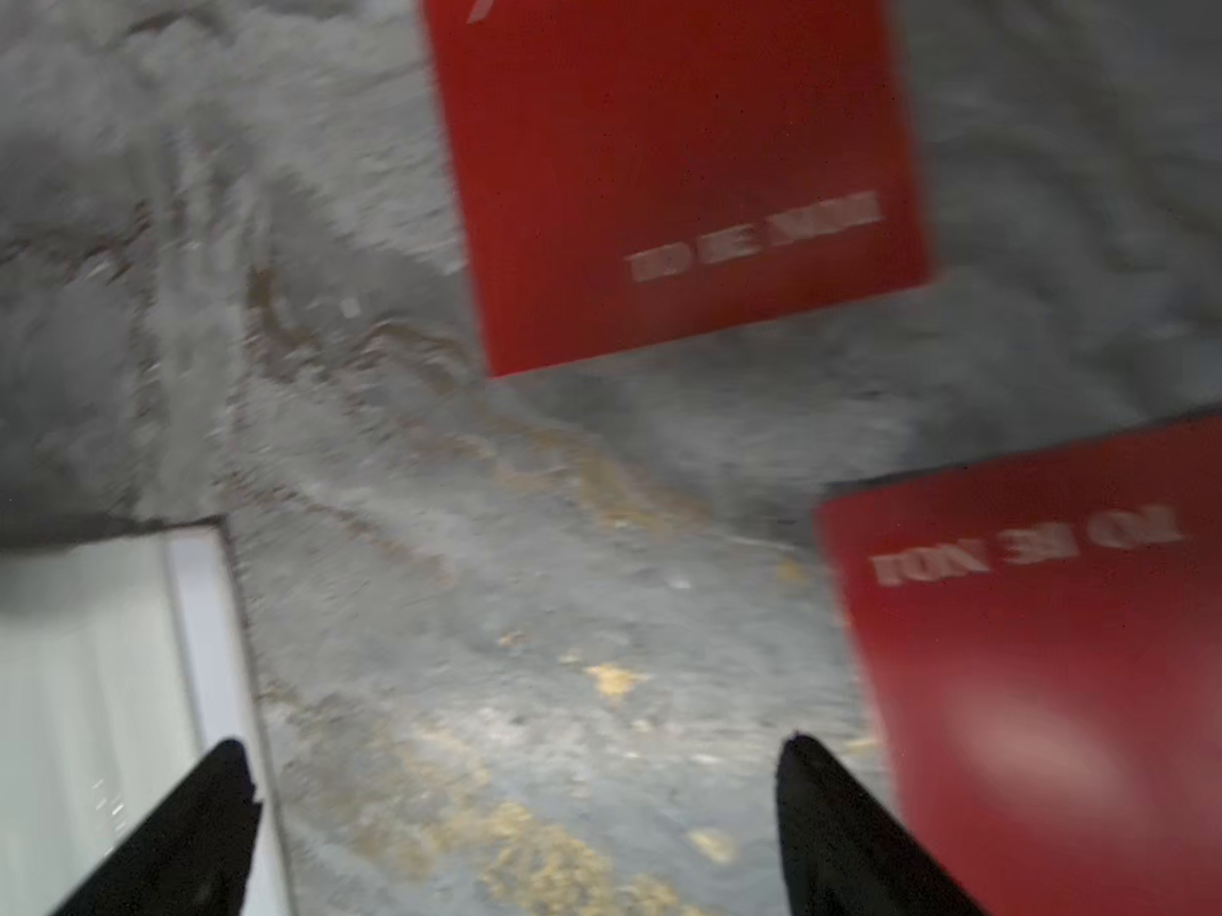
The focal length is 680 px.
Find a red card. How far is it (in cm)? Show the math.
Location: (668, 81)
Endpoints: (440, 88), (880, 7)
Size in the image = √((880 - 440)² + (88 - 7)²) = 447 px
Real size ≈ 9.2 cm
Distance from the camera = focal length · real size / size in the image = 680 · 9.2 / 447 = 14.0 cm
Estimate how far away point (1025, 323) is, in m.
0.12
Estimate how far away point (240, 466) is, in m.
0.20
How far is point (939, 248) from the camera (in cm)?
12.7
